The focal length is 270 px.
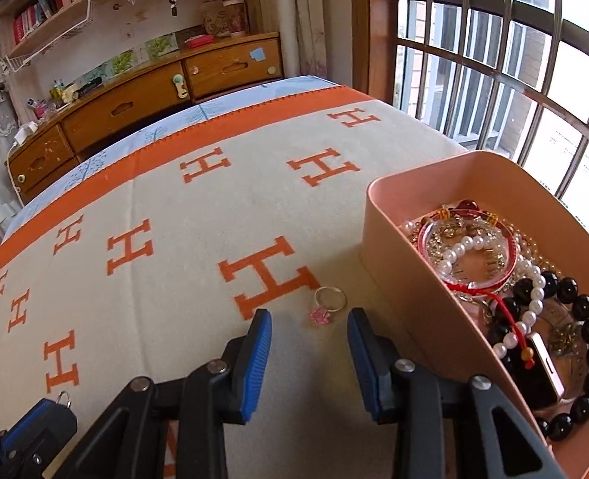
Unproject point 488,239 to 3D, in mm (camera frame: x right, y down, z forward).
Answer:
(110, -1, 120)

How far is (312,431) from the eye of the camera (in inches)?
3.68

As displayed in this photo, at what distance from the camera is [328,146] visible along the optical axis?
0.237 meters

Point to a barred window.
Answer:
(522, 93)

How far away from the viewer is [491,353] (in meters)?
0.063

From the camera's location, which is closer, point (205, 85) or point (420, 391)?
point (420, 391)

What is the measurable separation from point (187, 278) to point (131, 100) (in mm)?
873

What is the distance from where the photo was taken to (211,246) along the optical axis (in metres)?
0.170

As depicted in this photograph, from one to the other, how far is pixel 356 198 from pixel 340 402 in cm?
13.5

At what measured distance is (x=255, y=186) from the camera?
207 mm

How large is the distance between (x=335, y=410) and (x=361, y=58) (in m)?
0.850

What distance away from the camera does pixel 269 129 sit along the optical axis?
273mm

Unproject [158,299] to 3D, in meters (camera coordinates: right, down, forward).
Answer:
(-0.085, 0.037, 0.147)

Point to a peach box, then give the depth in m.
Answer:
(398, 252), 0.106 m

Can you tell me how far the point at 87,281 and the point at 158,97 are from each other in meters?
0.813

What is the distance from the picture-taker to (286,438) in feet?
0.303

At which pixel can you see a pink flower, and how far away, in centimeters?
(327, 306), 13.4 centimeters

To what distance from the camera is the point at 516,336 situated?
8.2 centimetres

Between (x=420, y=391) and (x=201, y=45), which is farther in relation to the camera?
(x=201, y=45)

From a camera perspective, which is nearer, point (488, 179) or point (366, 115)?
point (488, 179)
